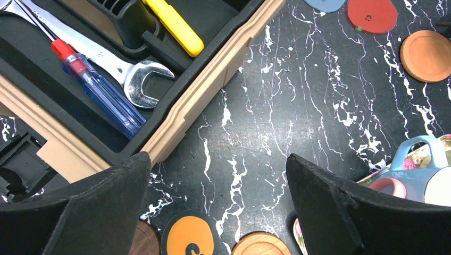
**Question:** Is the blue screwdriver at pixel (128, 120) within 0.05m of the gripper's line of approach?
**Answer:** No.

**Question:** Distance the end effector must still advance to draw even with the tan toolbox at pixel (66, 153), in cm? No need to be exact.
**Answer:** The tan toolbox at pixel (66, 153): 1cm.

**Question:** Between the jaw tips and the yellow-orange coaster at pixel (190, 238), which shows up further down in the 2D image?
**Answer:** The yellow-orange coaster at pixel (190, 238) is further down in the 2D image.

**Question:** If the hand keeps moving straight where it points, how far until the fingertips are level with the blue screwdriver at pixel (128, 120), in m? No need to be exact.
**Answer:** Roughly 0.05m.

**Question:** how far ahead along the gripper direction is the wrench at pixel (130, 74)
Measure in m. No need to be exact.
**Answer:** Around 0.10m to go.

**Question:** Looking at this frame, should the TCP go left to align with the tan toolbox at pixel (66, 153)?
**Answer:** Yes.

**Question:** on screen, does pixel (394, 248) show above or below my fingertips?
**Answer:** Pixel (394, 248) appears below the fingertips in the picture.

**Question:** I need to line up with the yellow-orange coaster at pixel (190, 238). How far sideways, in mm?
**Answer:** 42mm left, more or less.

